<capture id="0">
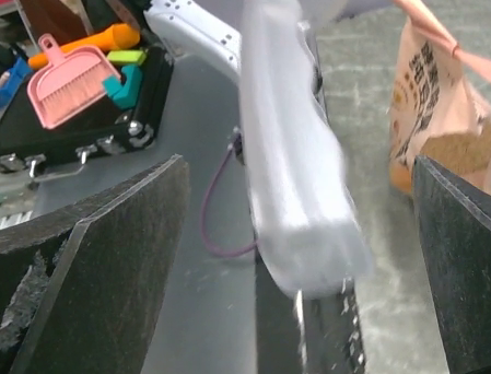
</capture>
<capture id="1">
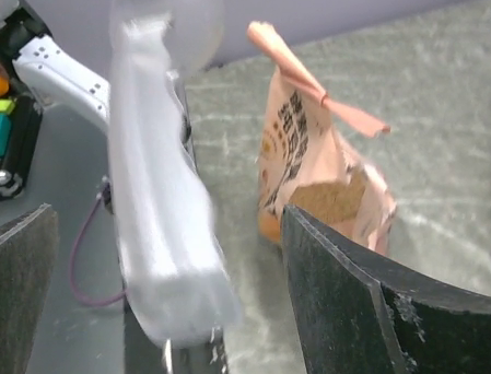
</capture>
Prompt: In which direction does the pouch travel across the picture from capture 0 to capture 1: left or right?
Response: Left.

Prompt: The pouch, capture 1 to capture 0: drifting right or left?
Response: Right.

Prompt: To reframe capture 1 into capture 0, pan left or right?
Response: Left.

